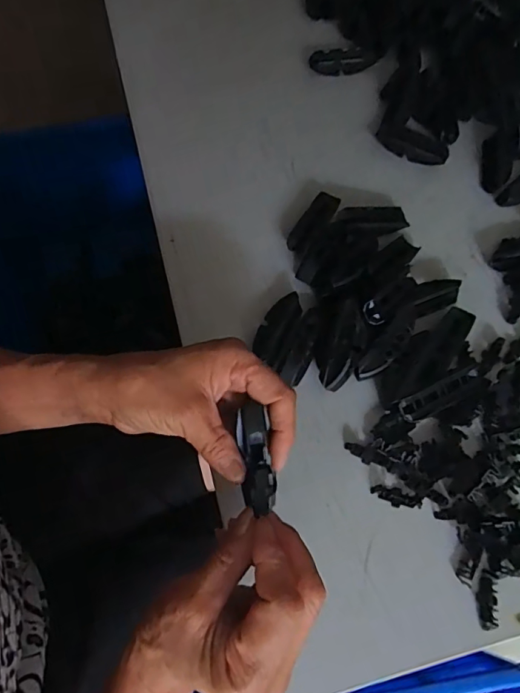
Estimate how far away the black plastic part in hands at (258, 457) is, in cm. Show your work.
Edges: (248, 398), (262, 516)
True size ≈ 6.9 cm
Apparent size = sqrt((262 - 248)^2 + (516 - 398)^2) = 119 px
Focal length ≈ 470 px
Depth = focal length * true size / apparent size = 470 * 6.9 / 119 = 27.3 cm
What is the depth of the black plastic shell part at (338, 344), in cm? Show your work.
Edges: (359, 305), (323, 387)
True size ≈ 7.0 cm
Apparent size = sqrt((359 - 323)^2 + (387 - 305)^2) = 90 px
Depth = focal length * true size / apparent size = 470 * 7.0 / 90 = 36.6 cm
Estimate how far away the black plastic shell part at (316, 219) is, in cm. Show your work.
Edges: (333, 195), (291, 251)
True size ≈ 6.3 cm
Apparent size = sqrt((333 - 291)^2 + (251 - 195)^2) = 70 px
Depth = focal length * true size / apparent size = 470 * 6.3 / 70 = 42.3 cm
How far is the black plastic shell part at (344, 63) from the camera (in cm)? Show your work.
Edges: (308, 64), (380, 57)
True size ≈ 7.9 cm
Apparent size = sqrt((380 - 308)^2 + (64 - 57)^2) = 72 px
Depth = focal length * true size / apparent size = 470 * 7.9 / 72 = 51.6 cm
